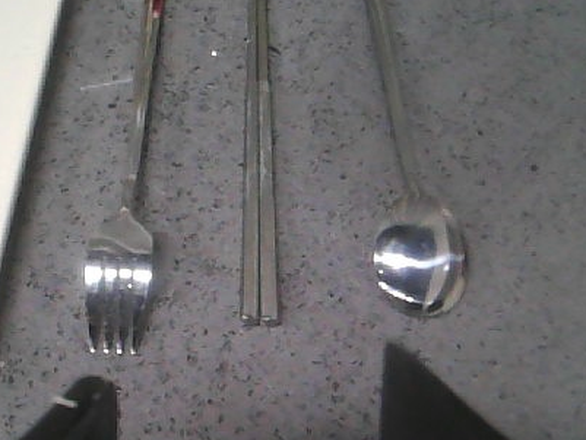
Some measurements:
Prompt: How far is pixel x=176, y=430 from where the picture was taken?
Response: about 9.6 inches

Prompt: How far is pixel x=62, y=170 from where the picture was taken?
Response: about 11.4 inches

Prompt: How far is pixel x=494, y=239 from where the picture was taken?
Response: about 11.7 inches

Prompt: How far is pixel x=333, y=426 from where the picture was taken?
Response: about 9.9 inches

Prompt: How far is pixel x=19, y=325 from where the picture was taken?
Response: about 10.1 inches

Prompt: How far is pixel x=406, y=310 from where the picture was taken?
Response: about 10.9 inches

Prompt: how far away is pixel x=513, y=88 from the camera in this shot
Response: about 13.3 inches

